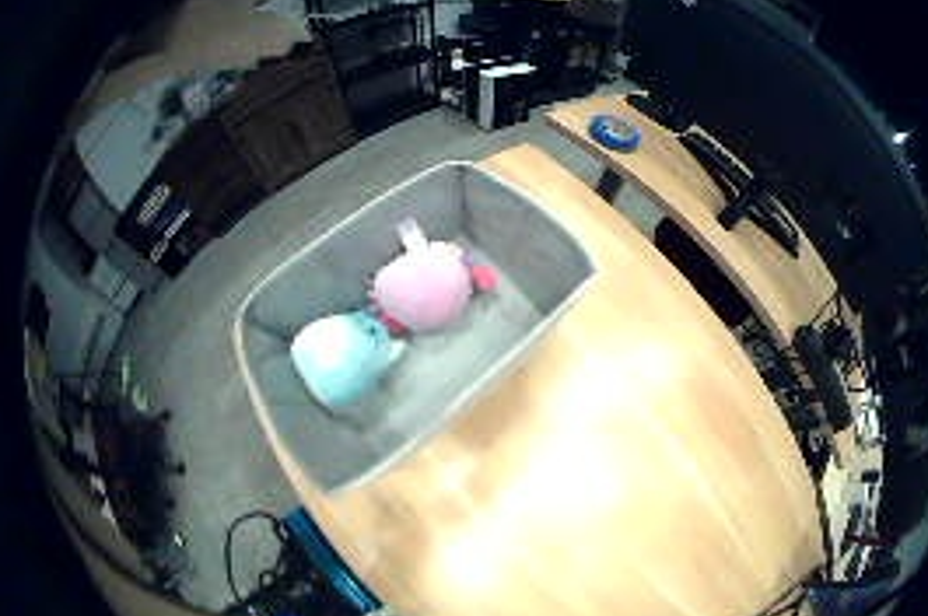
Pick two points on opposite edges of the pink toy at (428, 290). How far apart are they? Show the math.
True span ≈ 11.2 cm
Opposite edges: (388, 267), (464, 311)
Span in the image = √((464 − 388)² + (311 − 267)²) = 88 px
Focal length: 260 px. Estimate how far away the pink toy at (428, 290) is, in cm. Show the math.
Distance = focal length × true span / span in the image = 260 × 11.2 / 88 = 33.1 cm
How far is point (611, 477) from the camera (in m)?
0.317
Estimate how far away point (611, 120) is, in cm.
48.1
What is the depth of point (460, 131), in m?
1.755
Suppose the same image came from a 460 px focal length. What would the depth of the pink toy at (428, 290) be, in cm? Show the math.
Distance = focal length × true span / span in the image = 460 × 11.2 / 88 = 58.5 cm
